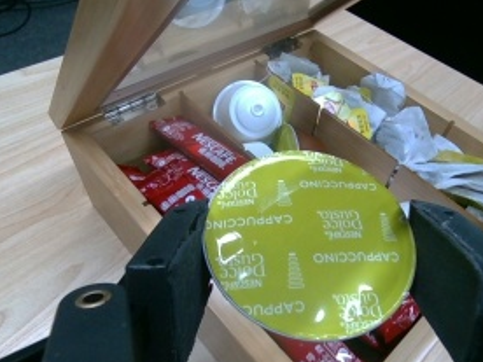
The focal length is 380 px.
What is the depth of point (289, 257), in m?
0.079
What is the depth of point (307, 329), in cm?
7.2
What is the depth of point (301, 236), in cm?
8.2
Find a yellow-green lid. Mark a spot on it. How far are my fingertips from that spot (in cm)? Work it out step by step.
Where the fingertips would meet: at (303, 231), depth ≈ 11.4 cm
Yellow-green lid: at (310, 245), depth ≈ 8.1 cm
Ahead = object depth - fingertip depth = 8.1 - 11.4 = -3.3 cm
Right of the fingertips ≈ -0.1 cm
Down from the fingertips ≈ 0.1 cm
Straight-line distance = sqrt(ahead^2 + right^2 + down^2) = sqrt((-3.3)^2 + (-0.1)^2 + 0.1^2) = 3.3 cm
